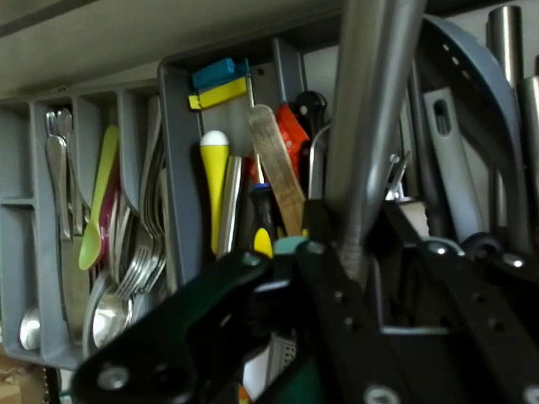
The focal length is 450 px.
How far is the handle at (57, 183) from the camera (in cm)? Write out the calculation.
Physical size ≈ 12.0 cm
Endpoints: (55, 135), (61, 239)
Size in pixels = √((61 - 55)² + (239 - 135)²) = 104 px
Distance = focal length · physical size / size in pixels = 450 · 12.0 / 104 = 51.9 cm
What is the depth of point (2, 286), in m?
0.533
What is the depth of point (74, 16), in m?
0.346
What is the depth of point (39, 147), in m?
0.512
